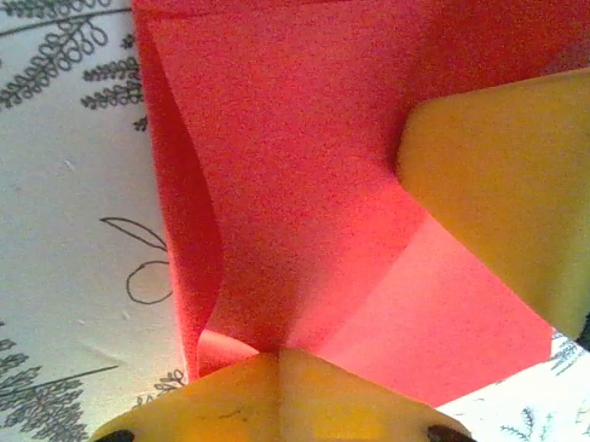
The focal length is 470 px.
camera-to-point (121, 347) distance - 7.6 cm.
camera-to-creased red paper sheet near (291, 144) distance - 7.7 cm.
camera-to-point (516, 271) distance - 6.5 cm.
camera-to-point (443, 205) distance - 7.8 cm.
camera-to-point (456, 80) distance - 8.9 cm.
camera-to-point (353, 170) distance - 8.5 cm.
